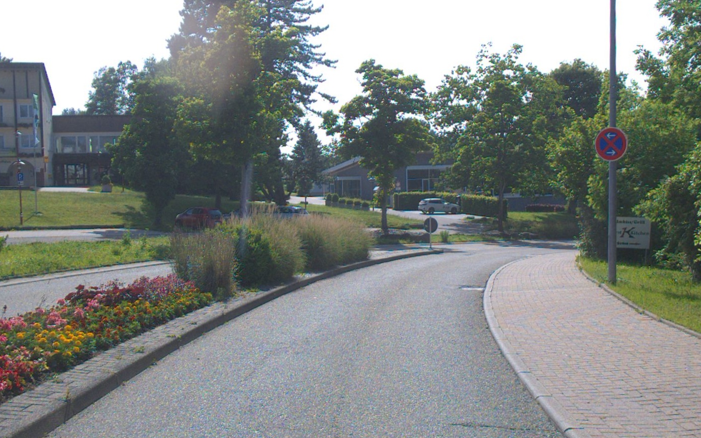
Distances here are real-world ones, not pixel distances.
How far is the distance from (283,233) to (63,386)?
10.4 m

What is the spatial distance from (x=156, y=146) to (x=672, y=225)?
3992cm

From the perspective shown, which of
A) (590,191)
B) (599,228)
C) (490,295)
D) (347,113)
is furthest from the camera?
(347,113)

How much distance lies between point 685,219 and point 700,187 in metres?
2.07

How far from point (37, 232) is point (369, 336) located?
132 ft

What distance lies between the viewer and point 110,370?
7.13 m

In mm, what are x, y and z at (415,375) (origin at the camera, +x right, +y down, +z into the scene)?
(600, 1389, 7569)

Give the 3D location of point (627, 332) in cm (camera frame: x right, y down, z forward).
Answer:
(327, 128, 969)

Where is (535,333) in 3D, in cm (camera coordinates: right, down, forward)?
(227, 134, 1003)

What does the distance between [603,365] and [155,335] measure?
4756 millimetres

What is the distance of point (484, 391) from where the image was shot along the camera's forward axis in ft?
22.7

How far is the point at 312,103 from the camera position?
2783 inches

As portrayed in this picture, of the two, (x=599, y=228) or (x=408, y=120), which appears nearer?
(x=599, y=228)

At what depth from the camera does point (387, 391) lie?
271 inches

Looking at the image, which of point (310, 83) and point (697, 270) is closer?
point (697, 270)

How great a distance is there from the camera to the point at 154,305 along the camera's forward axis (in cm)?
1011

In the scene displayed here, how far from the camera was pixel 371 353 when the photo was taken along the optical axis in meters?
8.78

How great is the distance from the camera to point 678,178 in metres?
15.7

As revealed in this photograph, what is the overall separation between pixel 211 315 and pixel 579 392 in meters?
5.54

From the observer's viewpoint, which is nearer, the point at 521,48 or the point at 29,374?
the point at 29,374

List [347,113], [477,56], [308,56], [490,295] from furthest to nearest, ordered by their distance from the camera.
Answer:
[477,56]
[308,56]
[347,113]
[490,295]

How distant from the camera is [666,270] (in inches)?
690

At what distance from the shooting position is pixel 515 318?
11532mm
